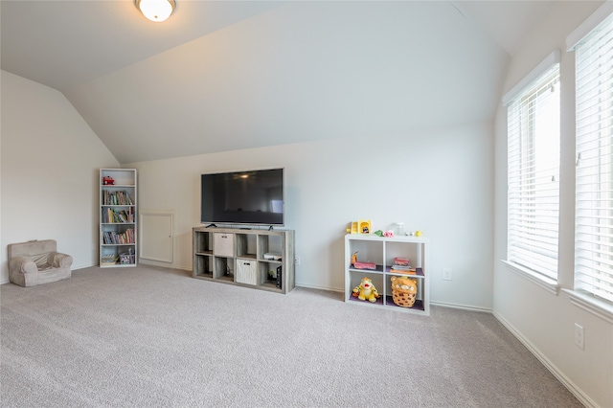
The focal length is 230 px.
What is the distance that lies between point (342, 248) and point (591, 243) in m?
2.00

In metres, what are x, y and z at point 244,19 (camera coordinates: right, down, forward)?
(-0.55, -1.65, 2.08)

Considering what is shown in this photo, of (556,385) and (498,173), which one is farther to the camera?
(498,173)

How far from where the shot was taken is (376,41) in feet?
6.56

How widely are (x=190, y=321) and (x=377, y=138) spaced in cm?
273

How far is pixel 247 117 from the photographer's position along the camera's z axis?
2.97 m

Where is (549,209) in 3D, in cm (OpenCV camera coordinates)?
(165, 4, 158)

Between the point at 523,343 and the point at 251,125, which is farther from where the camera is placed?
the point at 251,125

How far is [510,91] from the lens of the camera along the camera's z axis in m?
1.95

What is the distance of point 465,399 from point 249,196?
2.76 metres

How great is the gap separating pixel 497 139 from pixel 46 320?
14.9 ft

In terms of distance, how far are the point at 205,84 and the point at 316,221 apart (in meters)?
2.12

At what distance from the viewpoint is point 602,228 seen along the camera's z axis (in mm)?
1254

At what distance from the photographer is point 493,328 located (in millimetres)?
2006

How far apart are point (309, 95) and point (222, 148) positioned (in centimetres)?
169

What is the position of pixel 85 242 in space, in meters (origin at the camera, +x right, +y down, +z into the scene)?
(-3.82, 0.67, 4.03)

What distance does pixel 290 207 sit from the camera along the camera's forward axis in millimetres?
3176

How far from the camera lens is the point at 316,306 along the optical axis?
8.11 ft

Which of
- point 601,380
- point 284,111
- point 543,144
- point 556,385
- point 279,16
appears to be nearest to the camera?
point 601,380

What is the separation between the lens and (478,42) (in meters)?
1.87

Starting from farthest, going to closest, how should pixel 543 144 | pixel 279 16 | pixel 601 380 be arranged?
pixel 279 16
pixel 543 144
pixel 601 380

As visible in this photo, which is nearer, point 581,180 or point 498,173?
point 581,180

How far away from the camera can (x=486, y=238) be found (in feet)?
7.66
